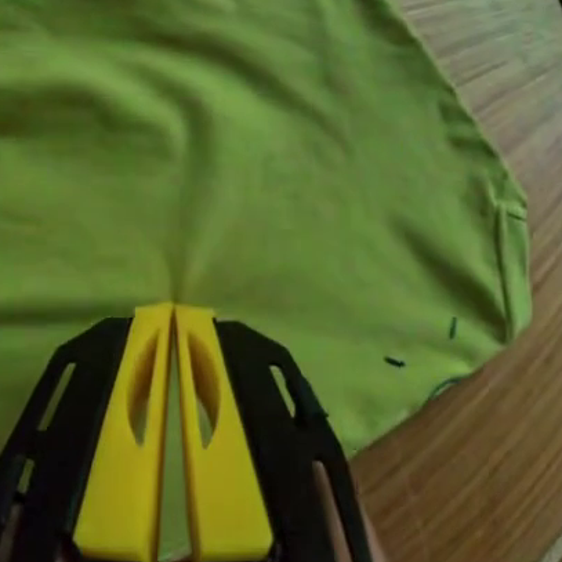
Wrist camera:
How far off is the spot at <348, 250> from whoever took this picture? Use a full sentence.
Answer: The spot at <348, 250> lies at roughly 25 cm from the camera.
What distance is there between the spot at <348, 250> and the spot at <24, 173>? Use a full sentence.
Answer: distance from the spot at <348, 250> to the spot at <24, 173> is roughly 20 cm
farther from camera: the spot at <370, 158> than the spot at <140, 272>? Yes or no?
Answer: Yes.
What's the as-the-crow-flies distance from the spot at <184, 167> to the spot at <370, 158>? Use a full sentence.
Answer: The Euclidean distance from the spot at <184, 167> to the spot at <370, 158> measures 13 cm.
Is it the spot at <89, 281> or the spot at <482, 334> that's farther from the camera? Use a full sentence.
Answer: From the camera's viewpoint, the farther of the spot at <89, 281> and the spot at <482, 334> is the spot at <482, 334>.
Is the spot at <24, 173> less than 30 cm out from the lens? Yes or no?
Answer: Yes.
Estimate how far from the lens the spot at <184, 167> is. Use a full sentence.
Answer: The camera's distance to the spot at <184, 167> comes out to 20 cm.
